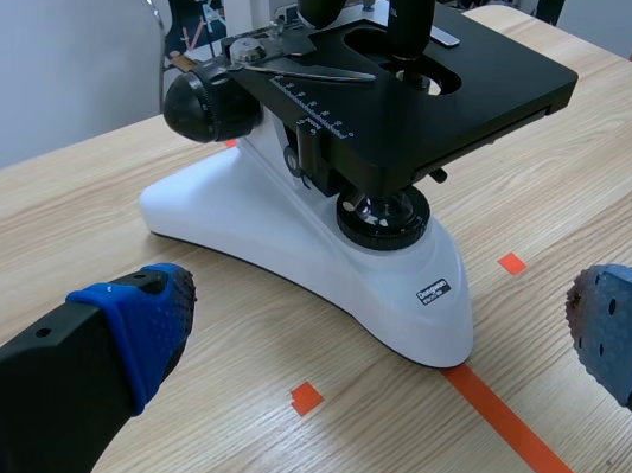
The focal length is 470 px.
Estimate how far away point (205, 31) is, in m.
1.195
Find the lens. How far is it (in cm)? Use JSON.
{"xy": [410, 25], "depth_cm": 22.0}
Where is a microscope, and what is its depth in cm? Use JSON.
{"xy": [318, 240], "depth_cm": 33.4}
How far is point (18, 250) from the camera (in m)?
0.405
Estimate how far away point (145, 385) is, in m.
0.096
